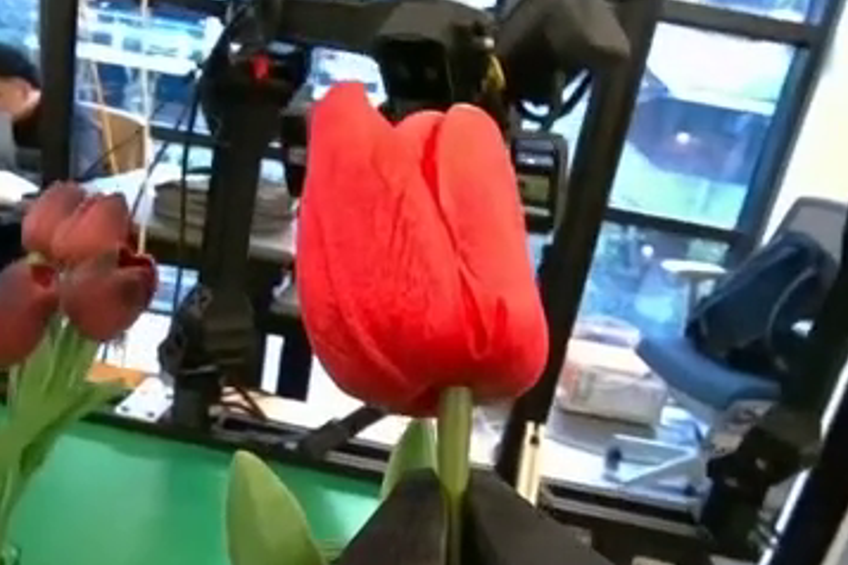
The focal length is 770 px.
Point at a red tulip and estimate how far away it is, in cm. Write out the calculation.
Pixel: (414, 267)
Edges: (297, 268), (523, 221)
Apparent size = sqrt((523 - 297)^2 + (268 - 221)^2) = 231 px
Real size ≈ 3.2 cm
Distance = focal length * real size / apparent size = 770 * 3.2 / 231 = 10.7 cm
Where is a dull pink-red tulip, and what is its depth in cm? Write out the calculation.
Pixel: (108, 286)
Edges: (73, 324), (143, 254)
Apparent size = sqrt((143 - 73)^2 + (324 - 254)^2) = 99 px
Real size ≈ 4.5 cm
Distance = focal length * real size / apparent size = 770 * 4.5 / 99 = 35.0 cm
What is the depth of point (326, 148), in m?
0.109
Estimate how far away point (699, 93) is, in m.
3.345
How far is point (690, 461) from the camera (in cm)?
299.5
